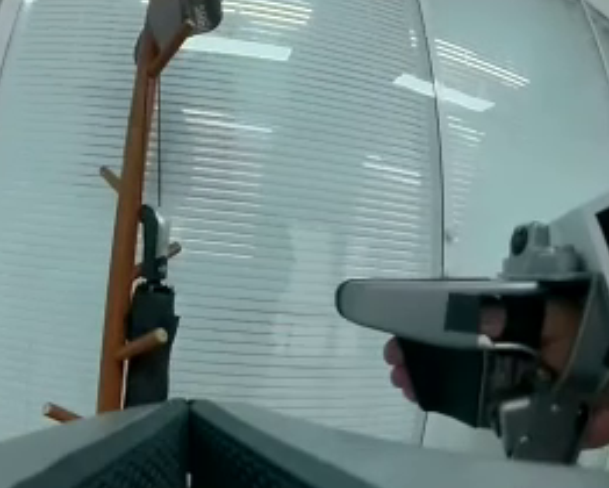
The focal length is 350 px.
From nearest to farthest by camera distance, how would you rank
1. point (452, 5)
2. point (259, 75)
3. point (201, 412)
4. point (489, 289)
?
point (201, 412)
point (489, 289)
point (259, 75)
point (452, 5)

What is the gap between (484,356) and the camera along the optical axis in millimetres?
194

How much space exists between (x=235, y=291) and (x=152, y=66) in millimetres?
448

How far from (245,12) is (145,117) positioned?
1.735 ft

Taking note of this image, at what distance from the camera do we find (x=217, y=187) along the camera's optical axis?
69.3 cm

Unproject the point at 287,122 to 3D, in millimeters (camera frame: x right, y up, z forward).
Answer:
(-30, 268, 760)

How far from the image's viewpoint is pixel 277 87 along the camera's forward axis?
29.93 inches

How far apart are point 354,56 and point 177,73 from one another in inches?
17.38

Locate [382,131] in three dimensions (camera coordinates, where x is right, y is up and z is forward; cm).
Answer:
(19.2, 26.2, 84.3)

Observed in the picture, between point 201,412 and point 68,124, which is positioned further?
point 68,124

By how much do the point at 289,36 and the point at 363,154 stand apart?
1.104ft

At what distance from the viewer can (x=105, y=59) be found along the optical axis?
0.624 meters

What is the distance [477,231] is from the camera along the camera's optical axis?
3.002 ft

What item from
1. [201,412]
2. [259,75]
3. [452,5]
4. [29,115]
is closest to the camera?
[201,412]

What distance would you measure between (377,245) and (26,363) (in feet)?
2.574

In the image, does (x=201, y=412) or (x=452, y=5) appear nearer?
(x=201, y=412)

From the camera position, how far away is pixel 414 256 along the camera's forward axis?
0.843 metres

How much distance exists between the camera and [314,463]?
73 millimetres

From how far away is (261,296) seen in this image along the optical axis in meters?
0.709

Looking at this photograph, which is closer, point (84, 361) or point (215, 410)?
point (215, 410)

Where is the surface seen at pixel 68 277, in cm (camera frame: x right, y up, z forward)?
(-44.8, -7.3, 57.1)

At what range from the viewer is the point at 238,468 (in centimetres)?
8.3

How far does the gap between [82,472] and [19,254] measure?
27.47 inches
